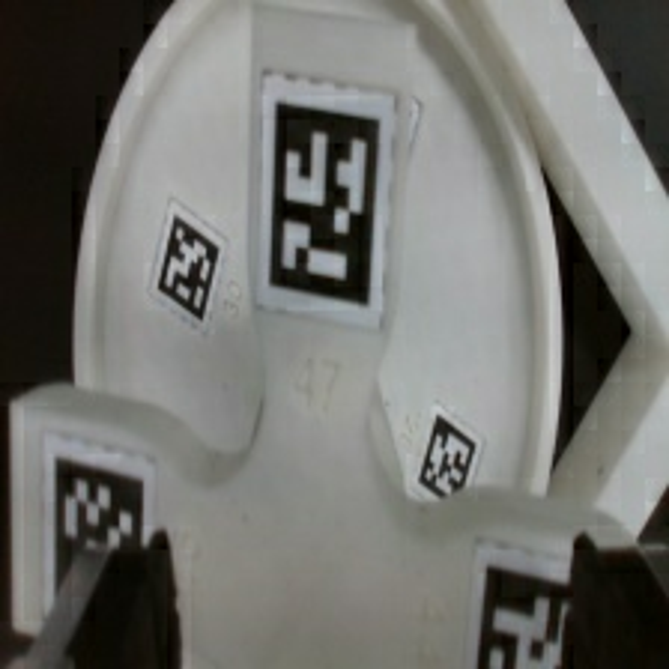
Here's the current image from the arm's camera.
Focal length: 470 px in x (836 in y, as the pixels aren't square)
Of the spot at (114, 431) and the spot at (521, 338), the camera is closer to the spot at (114, 431).
The spot at (186, 76) and the spot at (49, 273) are 8 centimetres apart.
When the spot at (49, 273) and the spot at (461, 598) are compared by camera distance, the farther is the spot at (49, 273).
